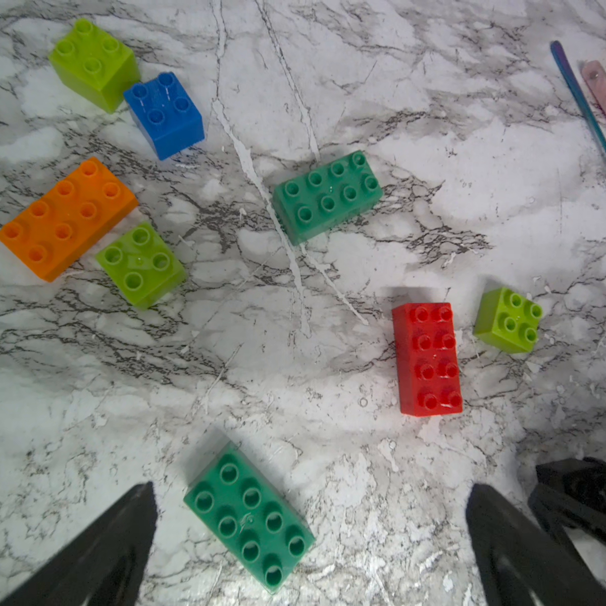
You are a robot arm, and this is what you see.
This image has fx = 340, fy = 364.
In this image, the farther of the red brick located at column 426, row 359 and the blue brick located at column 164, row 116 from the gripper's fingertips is the blue brick.
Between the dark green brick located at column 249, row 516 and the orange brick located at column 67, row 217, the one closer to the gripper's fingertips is the dark green brick.
